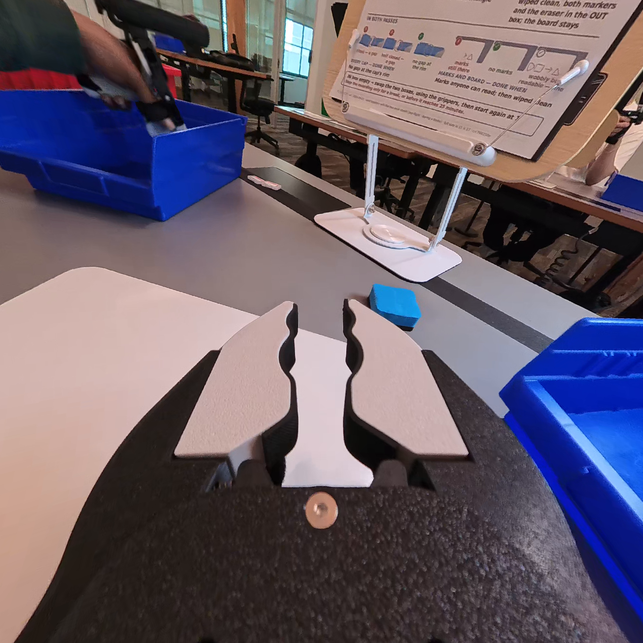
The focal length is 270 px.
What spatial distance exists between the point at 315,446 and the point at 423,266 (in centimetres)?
31.9

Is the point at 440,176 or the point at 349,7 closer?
the point at 349,7

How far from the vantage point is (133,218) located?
0.36 meters

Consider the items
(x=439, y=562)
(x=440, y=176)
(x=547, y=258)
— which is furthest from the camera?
(x=547, y=258)

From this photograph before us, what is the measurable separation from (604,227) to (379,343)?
160.7cm

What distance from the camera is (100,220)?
341 mm

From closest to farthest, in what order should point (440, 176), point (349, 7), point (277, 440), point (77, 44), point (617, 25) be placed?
1. point (277, 440)
2. point (617, 25)
3. point (77, 44)
4. point (349, 7)
5. point (440, 176)

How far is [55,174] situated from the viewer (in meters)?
0.33

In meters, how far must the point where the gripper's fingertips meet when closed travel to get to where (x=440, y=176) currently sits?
1.69

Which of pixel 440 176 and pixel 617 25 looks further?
pixel 440 176

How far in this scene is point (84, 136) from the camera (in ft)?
1.38

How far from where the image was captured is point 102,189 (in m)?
0.33

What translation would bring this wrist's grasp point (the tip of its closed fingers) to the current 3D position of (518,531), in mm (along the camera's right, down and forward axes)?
(37, 47, -94)

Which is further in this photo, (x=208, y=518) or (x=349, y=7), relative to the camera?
(x=349, y=7)

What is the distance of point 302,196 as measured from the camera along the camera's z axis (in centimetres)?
54.4

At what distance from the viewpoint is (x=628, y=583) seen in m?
0.14

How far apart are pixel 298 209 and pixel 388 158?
4.998ft

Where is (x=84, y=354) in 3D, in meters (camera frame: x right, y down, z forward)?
(-0.176, 0.025, 0.200)

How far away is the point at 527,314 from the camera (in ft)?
1.20

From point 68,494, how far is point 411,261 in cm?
42.2

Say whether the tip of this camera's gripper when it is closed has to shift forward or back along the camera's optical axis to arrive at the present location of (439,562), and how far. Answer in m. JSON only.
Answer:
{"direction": "back", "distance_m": 0.101}

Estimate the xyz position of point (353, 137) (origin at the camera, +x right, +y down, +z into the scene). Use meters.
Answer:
(0.200, -1.160, 1.704)

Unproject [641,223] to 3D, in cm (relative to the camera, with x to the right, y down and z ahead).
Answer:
(121.6, -37.1, 102.6)

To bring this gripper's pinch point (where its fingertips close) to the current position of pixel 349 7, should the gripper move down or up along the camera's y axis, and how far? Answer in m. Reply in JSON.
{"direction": "up", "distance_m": 0.410}

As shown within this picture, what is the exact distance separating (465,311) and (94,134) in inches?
24.66

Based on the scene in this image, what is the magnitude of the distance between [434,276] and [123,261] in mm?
389

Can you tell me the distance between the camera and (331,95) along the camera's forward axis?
0.39 meters
